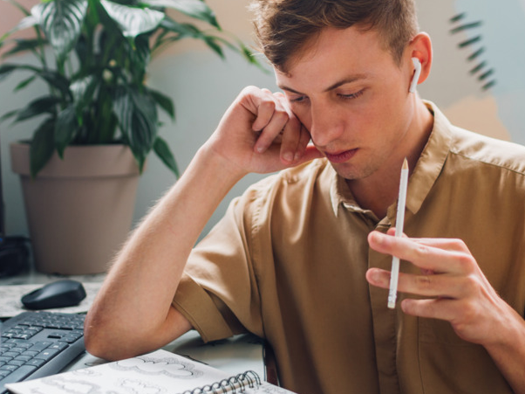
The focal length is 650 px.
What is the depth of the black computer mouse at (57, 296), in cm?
123.6
